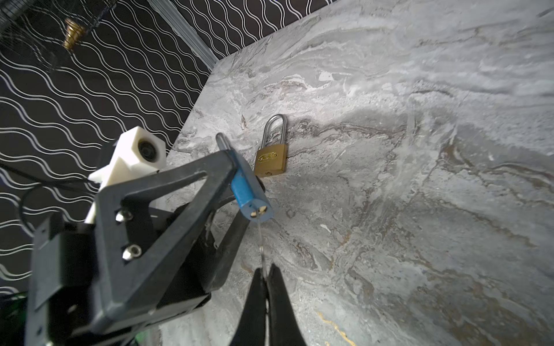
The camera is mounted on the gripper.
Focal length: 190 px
**What is the depth value of the point at [266, 115]?**
0.390m

**Tell me the distance from the viewpoint to the point at [447, 63].**
0.229m

**Judging by depth only, is the point at [70, 185] nearer to the viewer than the point at [285, 240]?**
Nope

**Need to know how much deeper the point at [279, 142] is than the point at [189, 205].**
0.234m

**the camera and the point at [446, 115] less than 0.4m apart?**
Yep

